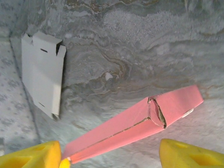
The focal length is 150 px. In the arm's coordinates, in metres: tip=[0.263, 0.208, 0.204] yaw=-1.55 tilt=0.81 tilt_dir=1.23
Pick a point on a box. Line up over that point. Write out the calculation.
Box: pixel (138, 122)
Where the gripper would land: (146, 125)
Offset right in the picture ~ -0.007 m
Offset up in the picture ~ 0.002 m
Picture right, in the arm's axes = (cos(yaw), sin(yaw)) = (cos(-1.55), sin(-1.55)) = (0.021, -1.000)
Picture up, in the arm's axes = (-sin(yaw), cos(yaw)) = (1.000, 0.021)
Move = offset right * picture right + offset up * picture up = -0.007 * (0.021, -1.000) + 0.002 * (1.000, 0.021) = (0.002, 0.007) m
Target = tip + move = (0.263, 0.208) + (0.002, 0.007) = (0.265, 0.215) m
Length of the move = sqrt(0.002**2 + 0.007**2) = 0.007 m
Lined up before the move (within 0.02 m)? 0.007 < 0.02, so yes
